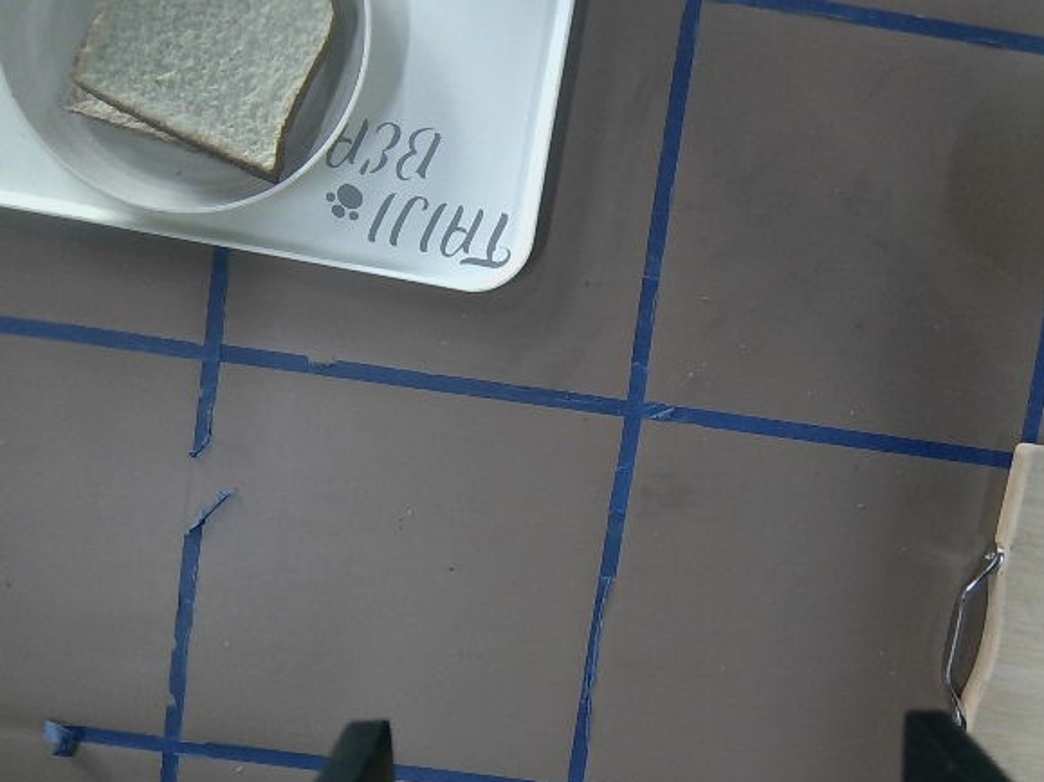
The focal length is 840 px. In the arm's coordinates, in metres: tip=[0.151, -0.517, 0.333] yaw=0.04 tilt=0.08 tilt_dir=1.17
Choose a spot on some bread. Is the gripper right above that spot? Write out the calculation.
Bread: at (213, 72)
Spot straight below the gripper: (583, 509)
Gap right in the picture ≈ -0.187 m
Gap up in the picture ≈ 0.237 m
Picture right, in the arm's axes = (cos(yaw), sin(yaw)) = (cos(0.04), sin(0.04)) = (0.999, 0.040)
Picture up, in the arm's axes = (-sin(yaw), cos(yaw)) = (-0.040, 0.999)
Move = gap right × picture right + gap up × picture up = -0.187 × (0.999, 0.040) + 0.237 × (-0.040, 0.999) = (-0.196, 0.229) m
Goal = tip + move = (0.151, -0.517) + (-0.196, 0.229) = (-0.045, -0.288) m
Distance to move = √((-0.196)² + 0.229²) = 0.301 m
Lined up (within 0.02 m)? 0.301 ≥ 0.02, so no
